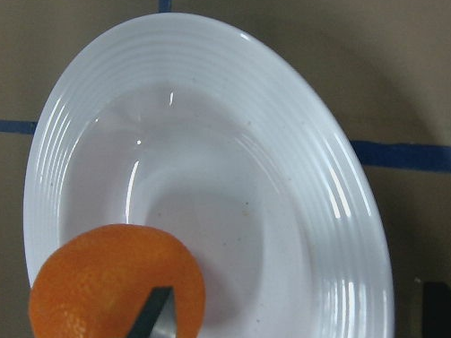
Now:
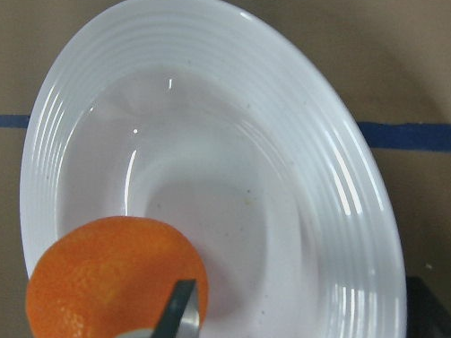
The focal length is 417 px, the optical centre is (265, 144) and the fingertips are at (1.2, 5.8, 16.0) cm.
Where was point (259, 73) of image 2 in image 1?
[259, 92]
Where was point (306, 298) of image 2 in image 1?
[300, 307]
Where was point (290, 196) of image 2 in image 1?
[286, 209]
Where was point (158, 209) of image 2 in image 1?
[158, 217]
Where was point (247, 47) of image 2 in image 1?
[247, 67]
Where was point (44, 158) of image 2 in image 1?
[49, 166]
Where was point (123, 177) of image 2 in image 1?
[125, 185]
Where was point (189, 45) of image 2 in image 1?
[192, 63]
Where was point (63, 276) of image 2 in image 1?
[66, 282]
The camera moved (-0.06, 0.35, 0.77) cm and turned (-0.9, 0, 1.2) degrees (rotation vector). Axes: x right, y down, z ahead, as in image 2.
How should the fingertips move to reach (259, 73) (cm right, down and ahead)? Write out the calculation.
Same point in image 1: (259, 92)
Lens distortion: small
Without the rotation = (259, 92) rotated by (0.9, 0, -1.2) degrees = (258, 85)
Disparity in y = 85 − 73 = 12 px
Pixels from centre = 85 − 144 = -59 px
Depth = (focal length × move down − pixels from centre × move ahead) / disparity = (417 × 0.35 − (-59) × 0.77) / 12 = (145.95 − (-45.43)) / 12 = 191.38 / 12 = 15.9 cm
Right of the camera = (x − centre x) × depth / focal length = (259 − 265) × 15.9 / 417 = -0.2 cm
Down from the camera = (y − centre y) × depth / focal length = (73 − 144) × 15.9 / 417 = -2.7 cm
From the fingertips = (right, down, depth) − fingertips = (-0.2, -2.7, 15.9) − (1.2, 5.8, 16.0) = (-1.4, -8.5, -0.1) cm
Between the fingers? no
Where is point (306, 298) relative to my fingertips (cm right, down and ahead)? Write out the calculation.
Same point in image 1: (300, 307)
Lens distortion: small
Without the rotation = (300, 307) rotated by (0.9, 0, -1.2) degrees = (303, 299)
Disparity in x = 303 − 306 = -3 px, too small to triangulate
Depth ≈ 16.5 cm
Right of the camera = (x − centre x) × depth / focal length = (306 − 265) × 16.5 / 417 = 1.6 cm
Down from the camera = (y − centre y) × depth / focal length = (298 − 144) × 16.5 / 417 = 6.1 cm
From the fingertips = (right, down, depth) − fingertips = (1.6, 6.1, 16.5) − (1.2, 5.8, 16.0) = (0.4, 0.3, 0.5) cm
Between the fingers? yes
